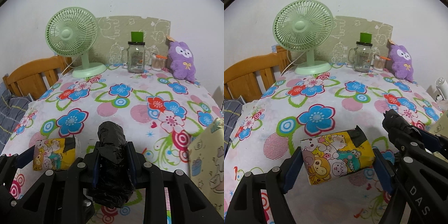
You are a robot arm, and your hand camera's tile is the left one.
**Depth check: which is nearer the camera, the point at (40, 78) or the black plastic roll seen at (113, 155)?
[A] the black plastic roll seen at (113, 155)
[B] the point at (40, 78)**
A

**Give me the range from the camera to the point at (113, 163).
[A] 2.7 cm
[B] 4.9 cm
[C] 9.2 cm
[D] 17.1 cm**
C

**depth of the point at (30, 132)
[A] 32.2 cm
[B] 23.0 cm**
B

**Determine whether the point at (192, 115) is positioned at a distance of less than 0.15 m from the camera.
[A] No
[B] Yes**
A

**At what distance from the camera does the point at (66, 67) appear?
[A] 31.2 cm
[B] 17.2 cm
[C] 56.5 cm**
C

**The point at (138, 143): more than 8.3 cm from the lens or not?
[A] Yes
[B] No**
A

